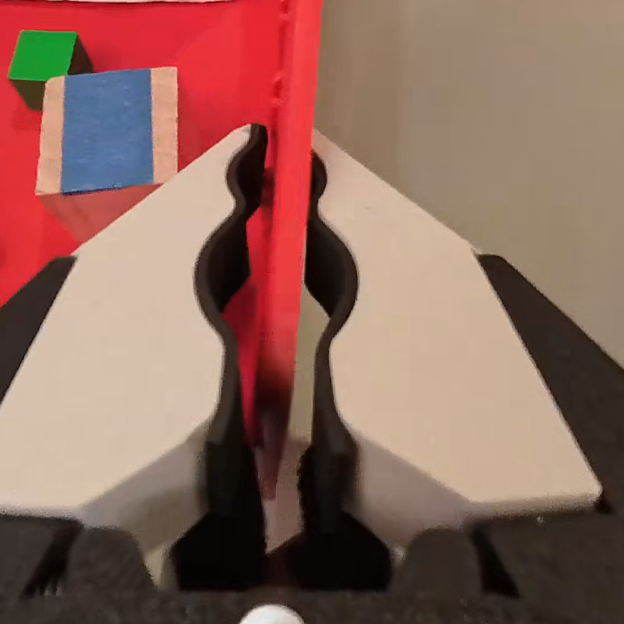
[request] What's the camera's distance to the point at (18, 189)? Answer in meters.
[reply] 0.209 m
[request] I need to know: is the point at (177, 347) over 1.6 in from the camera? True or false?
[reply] True
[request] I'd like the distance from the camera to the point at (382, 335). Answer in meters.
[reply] 0.084 m
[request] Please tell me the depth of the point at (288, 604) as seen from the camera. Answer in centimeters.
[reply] 5.7 cm
